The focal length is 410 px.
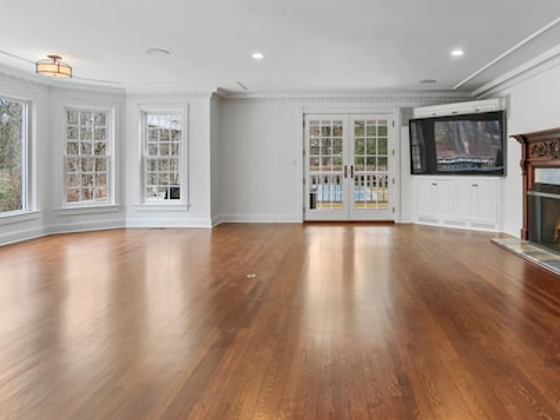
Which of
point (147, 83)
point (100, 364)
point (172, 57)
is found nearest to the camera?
point (100, 364)

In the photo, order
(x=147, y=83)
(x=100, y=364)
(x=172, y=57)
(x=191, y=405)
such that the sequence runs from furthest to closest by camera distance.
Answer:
1. (x=147, y=83)
2. (x=172, y=57)
3. (x=100, y=364)
4. (x=191, y=405)

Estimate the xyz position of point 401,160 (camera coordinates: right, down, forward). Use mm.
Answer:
(2505, -1012, 8001)

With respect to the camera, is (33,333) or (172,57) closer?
(33,333)

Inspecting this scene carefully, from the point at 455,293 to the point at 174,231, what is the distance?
539cm

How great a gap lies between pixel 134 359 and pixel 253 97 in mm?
6507

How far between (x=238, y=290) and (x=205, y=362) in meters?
1.40

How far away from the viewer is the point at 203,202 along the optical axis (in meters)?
7.99

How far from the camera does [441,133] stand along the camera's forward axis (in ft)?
23.6

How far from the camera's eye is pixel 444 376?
219 centimetres

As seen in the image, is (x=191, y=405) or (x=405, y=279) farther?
(x=405, y=279)

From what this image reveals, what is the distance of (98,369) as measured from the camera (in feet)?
8.31

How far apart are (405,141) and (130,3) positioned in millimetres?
5710

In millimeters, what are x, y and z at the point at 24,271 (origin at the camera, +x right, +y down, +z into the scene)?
(-2782, 649, 4983)

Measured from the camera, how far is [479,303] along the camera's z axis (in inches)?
130

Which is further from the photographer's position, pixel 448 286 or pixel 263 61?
pixel 263 61

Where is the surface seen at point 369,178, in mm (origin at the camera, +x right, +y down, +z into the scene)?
(1894, -661, 8252)

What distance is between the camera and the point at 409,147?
25.8 feet

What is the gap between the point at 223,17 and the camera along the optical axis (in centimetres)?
408

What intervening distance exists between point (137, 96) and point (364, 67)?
4.48 m

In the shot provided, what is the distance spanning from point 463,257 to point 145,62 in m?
5.19

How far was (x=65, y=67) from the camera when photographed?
18.2ft

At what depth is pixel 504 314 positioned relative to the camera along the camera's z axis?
302 centimetres
